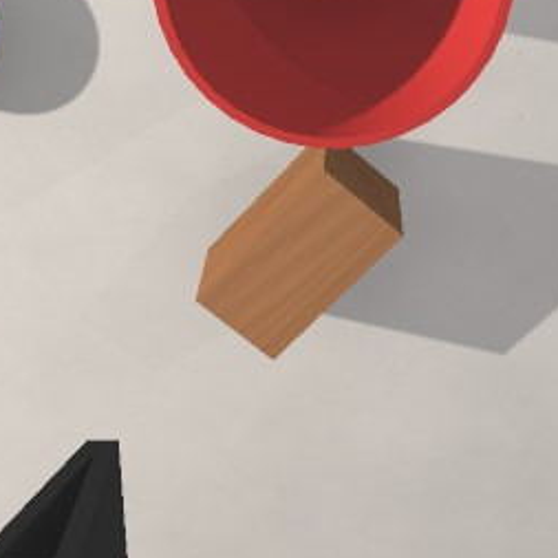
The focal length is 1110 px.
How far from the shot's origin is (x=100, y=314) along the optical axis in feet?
1.459

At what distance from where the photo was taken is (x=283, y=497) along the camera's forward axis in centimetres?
48.3

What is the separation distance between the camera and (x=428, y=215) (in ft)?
1.365

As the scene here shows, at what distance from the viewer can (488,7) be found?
282mm

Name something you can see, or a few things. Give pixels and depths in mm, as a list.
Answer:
- block [301,245]: 380 mm

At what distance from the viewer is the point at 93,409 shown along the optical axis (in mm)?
467

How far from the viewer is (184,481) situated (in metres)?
0.482
